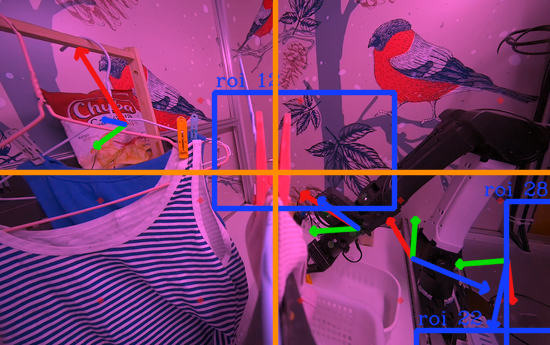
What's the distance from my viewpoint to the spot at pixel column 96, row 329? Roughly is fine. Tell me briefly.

Close to 11 inches.

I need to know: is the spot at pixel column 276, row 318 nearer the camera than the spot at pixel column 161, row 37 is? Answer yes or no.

Yes

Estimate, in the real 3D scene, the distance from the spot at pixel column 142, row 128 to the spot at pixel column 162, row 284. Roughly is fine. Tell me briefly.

Around 15 inches.

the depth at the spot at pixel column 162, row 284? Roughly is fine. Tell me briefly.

12 inches or so.

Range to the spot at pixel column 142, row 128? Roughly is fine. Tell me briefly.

That's 20 inches.

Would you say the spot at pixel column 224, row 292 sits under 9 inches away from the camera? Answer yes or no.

No

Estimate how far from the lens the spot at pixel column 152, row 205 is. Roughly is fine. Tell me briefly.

It's about 12 inches away.

